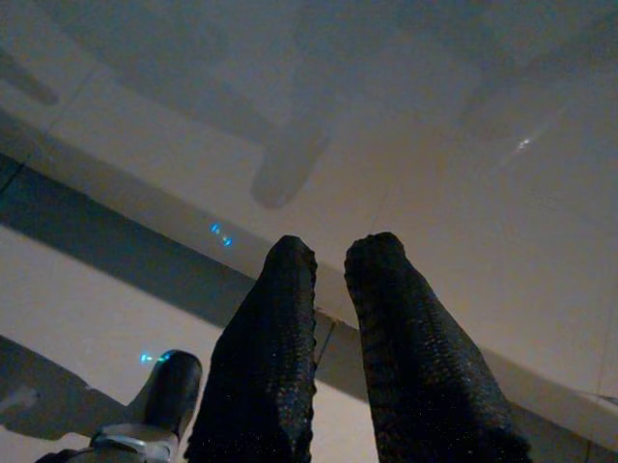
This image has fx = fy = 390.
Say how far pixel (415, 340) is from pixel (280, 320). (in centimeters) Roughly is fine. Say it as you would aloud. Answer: Two centimetres
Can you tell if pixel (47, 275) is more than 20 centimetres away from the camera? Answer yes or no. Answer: Yes
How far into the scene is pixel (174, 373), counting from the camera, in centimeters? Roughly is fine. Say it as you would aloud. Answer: Fifty-seven centimetres
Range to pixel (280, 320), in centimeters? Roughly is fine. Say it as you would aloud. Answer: Seven centimetres
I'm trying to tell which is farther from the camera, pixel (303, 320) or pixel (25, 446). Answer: Pixel (25, 446)
